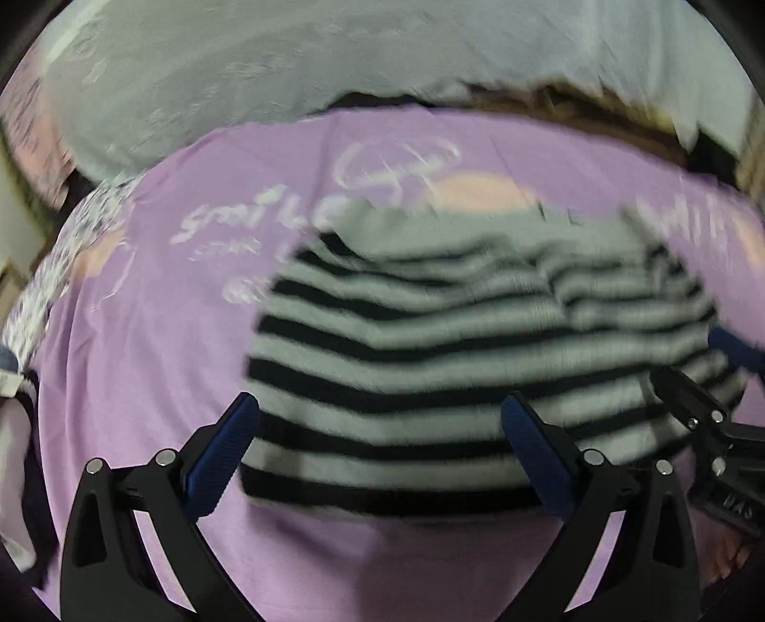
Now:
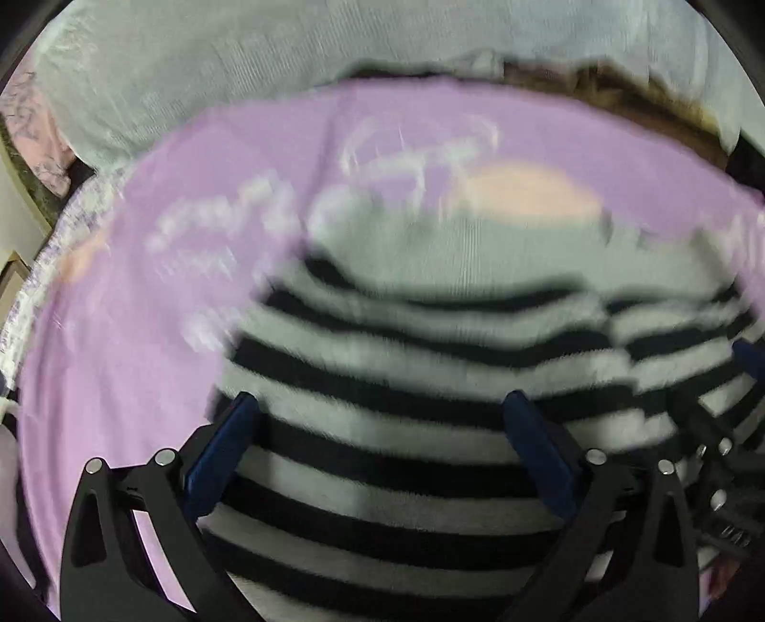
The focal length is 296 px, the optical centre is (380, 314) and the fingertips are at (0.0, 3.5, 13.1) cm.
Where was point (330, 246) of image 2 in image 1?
[337, 228]
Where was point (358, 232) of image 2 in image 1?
[355, 221]
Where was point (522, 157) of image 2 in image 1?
[479, 166]
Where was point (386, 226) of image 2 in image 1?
[375, 217]
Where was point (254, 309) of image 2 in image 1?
[281, 277]
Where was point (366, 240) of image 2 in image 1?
[361, 226]
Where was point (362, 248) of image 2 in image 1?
[359, 231]
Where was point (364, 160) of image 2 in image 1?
[353, 175]
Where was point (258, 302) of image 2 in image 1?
[284, 270]
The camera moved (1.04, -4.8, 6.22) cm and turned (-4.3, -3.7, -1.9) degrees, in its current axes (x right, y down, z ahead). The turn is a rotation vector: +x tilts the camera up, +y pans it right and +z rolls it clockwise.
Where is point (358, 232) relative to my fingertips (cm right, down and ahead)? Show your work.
In image 1: (355, 221)
Lens distortion: too large to triangulate
Depth by eye: about 16.3 cm
Right of the camera = (x - centre x) * depth / focal length = (358 - 380) * 16.3 / 296 = -1.2 cm
Down from the camera = (y - centre y) * depth / focal length = (232 - 314) * 16.3 / 296 = -4.5 cm
Offset = (right, down, depth) - fingertips = (-1.2, -4.5, 16.3) - (0.0, 3.5, 13.1) = (-1.2, -8.0, 3.2) cm
Between the fingers? no
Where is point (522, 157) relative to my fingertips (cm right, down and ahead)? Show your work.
In image 1: (479, 166)
Lens distortion: too large to triangulate
Depth by eye: about 23.5 cm
Right of the camera: about 13.9 cm
Down from the camera: about -15.3 cm
Offset = (right, down, depth) - fingertips = (13.9, -15.3, 23.5) - (0.0, 3.5, 13.1) = (13.9, -18.8, 10.4) cm
Between the fingers? no
